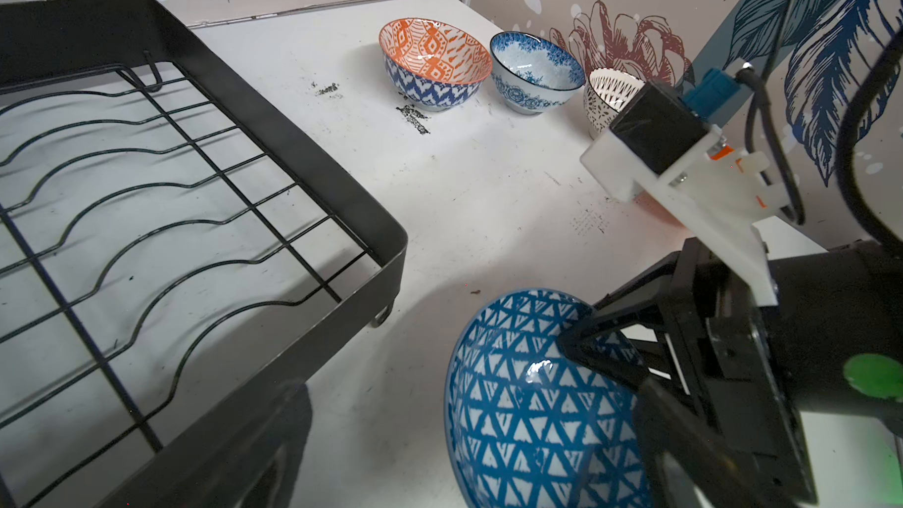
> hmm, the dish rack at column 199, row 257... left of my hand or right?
Left
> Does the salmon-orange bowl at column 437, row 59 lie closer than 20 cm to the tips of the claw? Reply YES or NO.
NO
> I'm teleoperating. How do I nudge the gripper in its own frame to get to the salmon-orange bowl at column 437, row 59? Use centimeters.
Left: 3.3 cm, up: 5.5 cm, forward: 36.6 cm
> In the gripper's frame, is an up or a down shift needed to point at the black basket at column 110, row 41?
Up
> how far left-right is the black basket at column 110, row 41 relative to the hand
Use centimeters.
Left: 26.1 cm
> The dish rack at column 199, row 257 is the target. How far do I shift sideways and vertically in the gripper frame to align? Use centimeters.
Left: 16.6 cm, down: 3.2 cm
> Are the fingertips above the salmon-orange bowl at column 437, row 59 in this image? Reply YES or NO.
NO
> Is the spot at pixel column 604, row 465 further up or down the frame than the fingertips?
Down
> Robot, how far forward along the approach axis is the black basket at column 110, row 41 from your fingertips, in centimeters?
21.2 cm
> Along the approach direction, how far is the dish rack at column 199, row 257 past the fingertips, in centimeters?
11.3 cm
